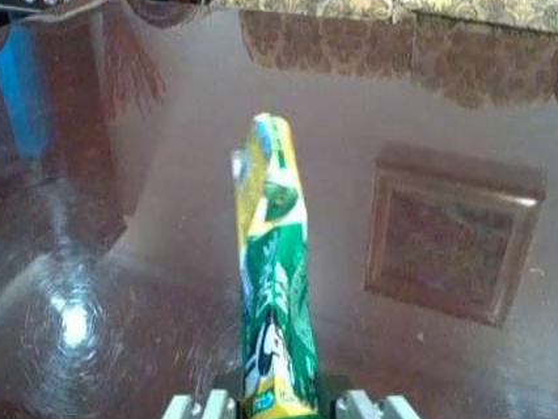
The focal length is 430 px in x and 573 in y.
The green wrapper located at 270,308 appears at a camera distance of 21 centimeters.
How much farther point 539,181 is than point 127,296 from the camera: 11 centimeters.
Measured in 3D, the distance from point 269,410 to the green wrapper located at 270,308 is 5 centimeters.
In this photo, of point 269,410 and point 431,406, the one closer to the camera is point 269,410.
